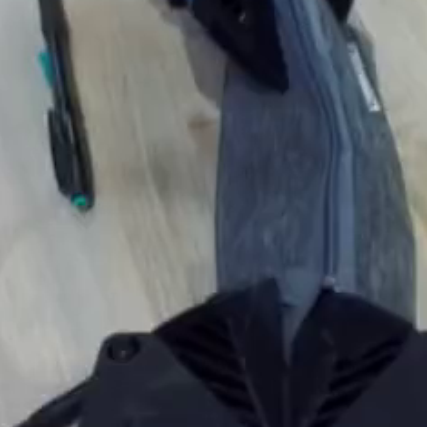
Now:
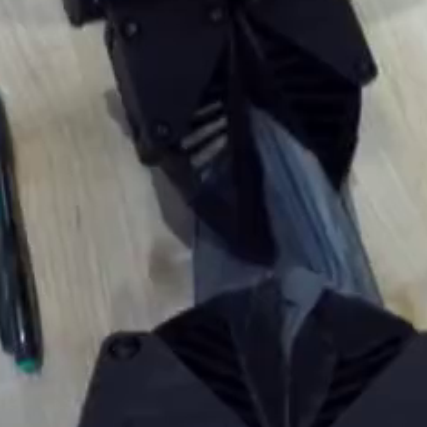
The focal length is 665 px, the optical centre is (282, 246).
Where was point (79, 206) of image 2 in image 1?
[125, 75]
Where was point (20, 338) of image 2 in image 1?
[74, 181]
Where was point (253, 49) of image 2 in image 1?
out of view
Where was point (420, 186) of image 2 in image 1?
out of view
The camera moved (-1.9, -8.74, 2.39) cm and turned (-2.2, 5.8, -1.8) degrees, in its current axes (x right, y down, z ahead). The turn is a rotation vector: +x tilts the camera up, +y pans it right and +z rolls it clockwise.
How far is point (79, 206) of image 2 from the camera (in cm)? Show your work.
In image 1: (125, 75)
Lens distortion: small
Corrected for the turn = (125, 75) rotated by (2.2, -5.8, 1.8) degrees = (56, 36)
Disparity in y = 36 - 206 = -170 px
Pixels from centre = 36 - 246 = -210 px
Depth = (focal length * move down - pixels from centre * move ahead) / disparity = (665 * (-8.74) - (-210) * 2.39) / (-170) = (-5812.1 - (-501.9)) / (-170) = -5310.2 / (-170) = 31.2 cm
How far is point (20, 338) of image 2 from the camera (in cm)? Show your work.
In image 1: (74, 181)
Lens distortion: small
Corrected for the turn = (74, 181) rotated by (2.2, -5.8, 1.8) degrees = (-1, 144)
Disparity in y = 144 - 338 = -194 px
Pixels from centre = 144 - 246 = -102 px
Depth = (focal length * move down - pixels from centre * move ahead) / disparity = (665 * (-8.74) - (-102) * 2.39) / (-194) = (-5812.1 - (-243.78)) / (-194) = -5568.32 / (-194) = 28.7 cm
